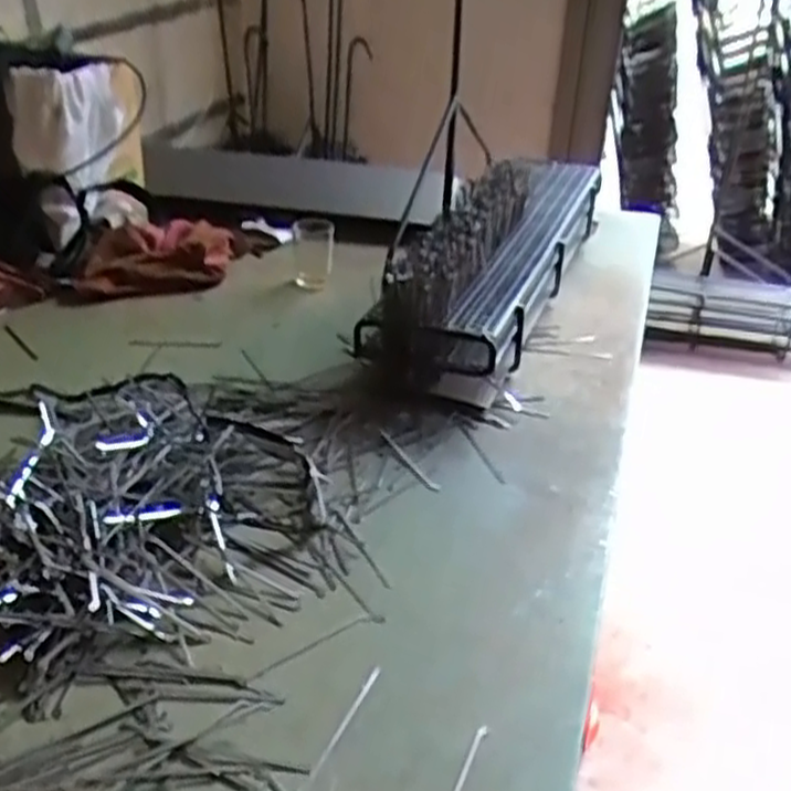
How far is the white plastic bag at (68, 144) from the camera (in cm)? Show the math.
Opposite edges: (64, 57), (64, 248)
True size: about 26.1 cm
Size in pixels = 248 - 57 = 191 px
Focal length: about 880 px
Distance from the camera = focal length * true size / size in pixels = 880 * 26.1 / 191 = 120.3 cm
